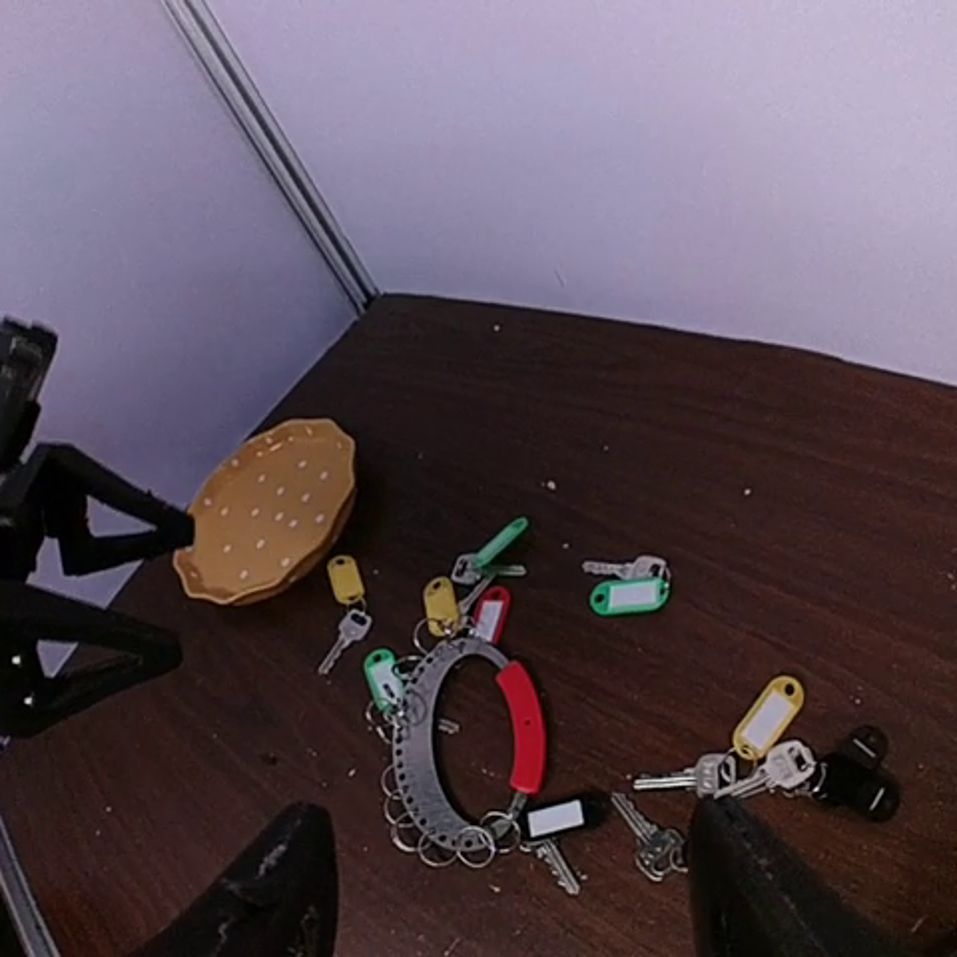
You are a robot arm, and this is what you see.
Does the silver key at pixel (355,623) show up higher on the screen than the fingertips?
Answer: Yes.
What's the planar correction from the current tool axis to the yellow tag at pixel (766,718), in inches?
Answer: Right: 5.3 in / down: 5.9 in.
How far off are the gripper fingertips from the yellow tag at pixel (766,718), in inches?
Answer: 10.5 in.
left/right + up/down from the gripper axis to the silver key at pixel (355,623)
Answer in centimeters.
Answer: Left: 10.3 cm / down: 19.3 cm.
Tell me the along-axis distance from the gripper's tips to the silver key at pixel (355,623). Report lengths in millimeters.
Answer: 320 mm.
